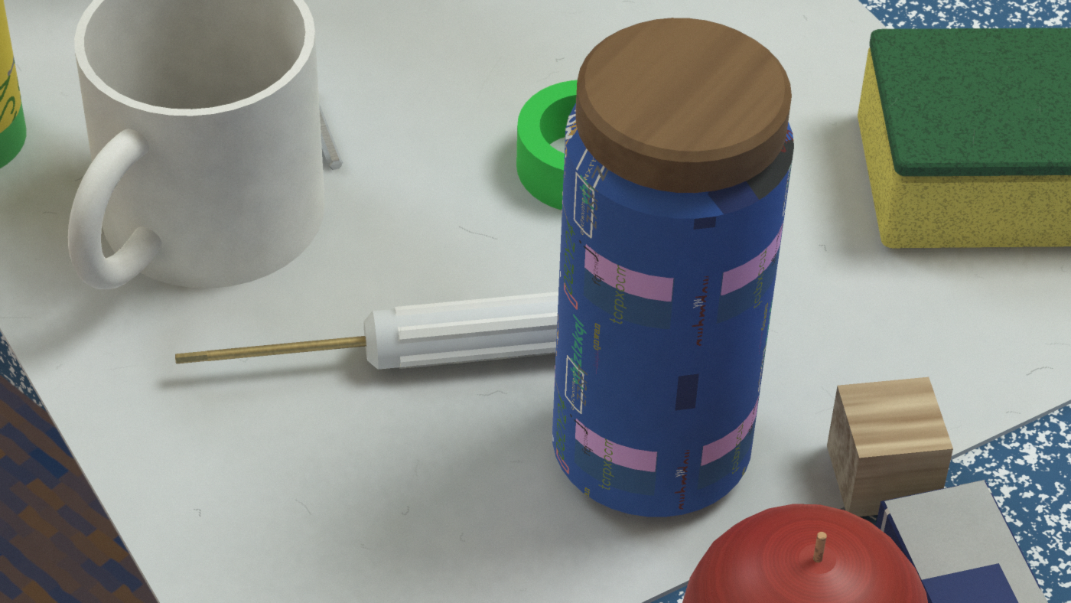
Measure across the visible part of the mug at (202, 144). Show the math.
True size ≈ 7.4 cm
Endpoints: (89, 144), (320, 144)
Apparent size = 320 - 89 = 231 px
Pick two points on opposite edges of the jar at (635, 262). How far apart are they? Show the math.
True size ≈ 6.0 cm
Endpoints: (560, 252), (774, 282)
Apparent size = √((774 - 560)² + (282 - 252)²) = 216 px
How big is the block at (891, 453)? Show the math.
True size ≈ 3.5 cm
Endpoints: (871, 383), (904, 496)
Apparent size = √((904 - 871)² + (496 - 383)²) = 118 px
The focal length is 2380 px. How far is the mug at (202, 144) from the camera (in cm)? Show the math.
Depth = focal length · true size / apparent size = 2380 · 7.4 / 231 = 76.2 cm
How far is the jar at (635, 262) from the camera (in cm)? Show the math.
Depth = focal length · true size / apparent size = 2380 · 6.0 / 216 = 66.1 cm
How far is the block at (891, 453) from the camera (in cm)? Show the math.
Depth = focal length · true size / apparent size = 2380 · 3.5 / 118 = 70.6 cm
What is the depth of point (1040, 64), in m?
0.808
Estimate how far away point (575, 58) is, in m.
0.866
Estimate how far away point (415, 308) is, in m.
0.752
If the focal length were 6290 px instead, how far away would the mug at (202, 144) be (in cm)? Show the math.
Depth = focal length · true size / apparent size = 6290 · 7.4 / 231 = 201.5 cm
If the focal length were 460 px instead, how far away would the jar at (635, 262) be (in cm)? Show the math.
Depth = focal length · true size / apparent size = 460 · 6.0 / 216 = 12.8 cm
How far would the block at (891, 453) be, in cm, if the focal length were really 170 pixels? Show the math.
Depth = focal length · true size / apparent size = 170 · 3.5 / 118 = 5.0 cm
